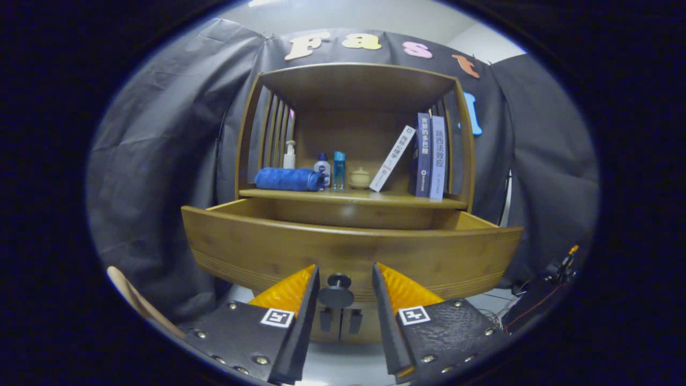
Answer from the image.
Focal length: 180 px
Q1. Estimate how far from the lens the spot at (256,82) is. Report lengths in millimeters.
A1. 324 millimetres

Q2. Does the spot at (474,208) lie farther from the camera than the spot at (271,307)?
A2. Yes

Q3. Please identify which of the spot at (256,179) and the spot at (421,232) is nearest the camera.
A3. The spot at (421,232)

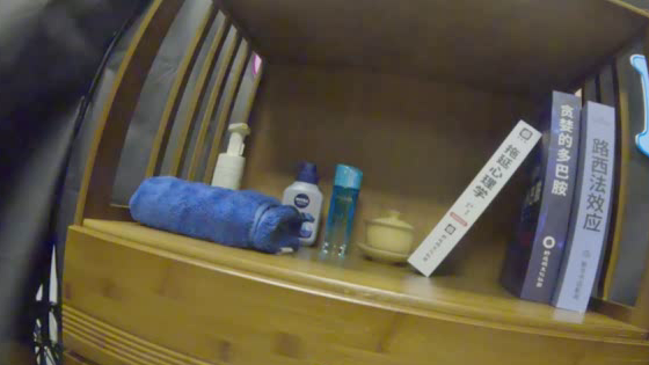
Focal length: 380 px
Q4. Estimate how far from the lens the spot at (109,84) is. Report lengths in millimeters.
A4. 695 millimetres

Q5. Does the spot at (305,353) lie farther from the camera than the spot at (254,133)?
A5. No

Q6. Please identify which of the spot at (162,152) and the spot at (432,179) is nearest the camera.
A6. The spot at (162,152)

